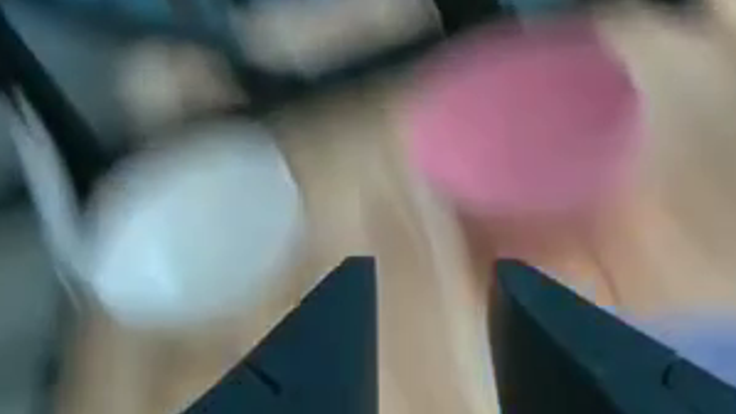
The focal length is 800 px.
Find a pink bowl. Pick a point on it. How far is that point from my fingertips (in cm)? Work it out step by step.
Where the fingertips would meet: at (452, 292), depth: about 10.9 cm
Pink bowl: at (523, 109), depth: about 56.3 cm
Forward = object depth - fingertip depth = 56.3 - 10.9 = 45.4 cm
Right of the fingertips: about 9.4 cm
Down from the fingertips: about -5.1 cm
Distance = sqrt(forward^2 + right^2 + down^2) = sqrt(45.4^2 + 9.4^2 + (-5.1)^2) = 46.6 cm
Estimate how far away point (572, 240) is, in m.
0.505
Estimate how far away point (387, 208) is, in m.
0.598
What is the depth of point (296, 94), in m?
0.706
